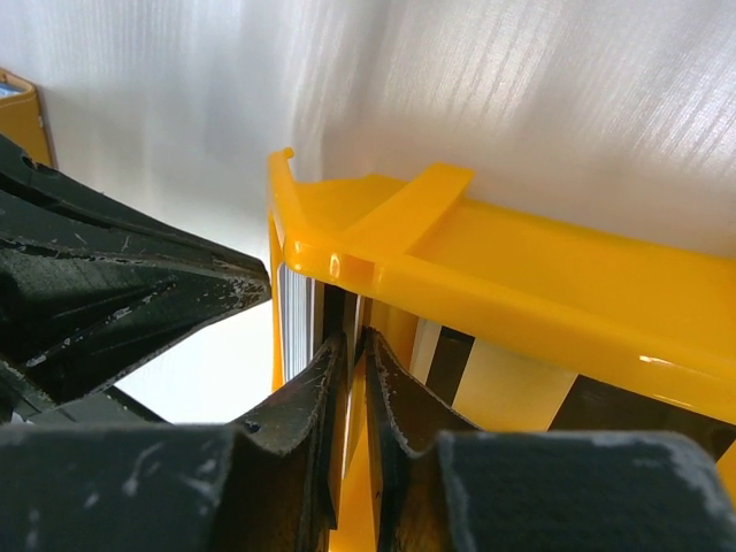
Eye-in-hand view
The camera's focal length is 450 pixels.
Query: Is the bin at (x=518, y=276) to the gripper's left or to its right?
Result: Right.
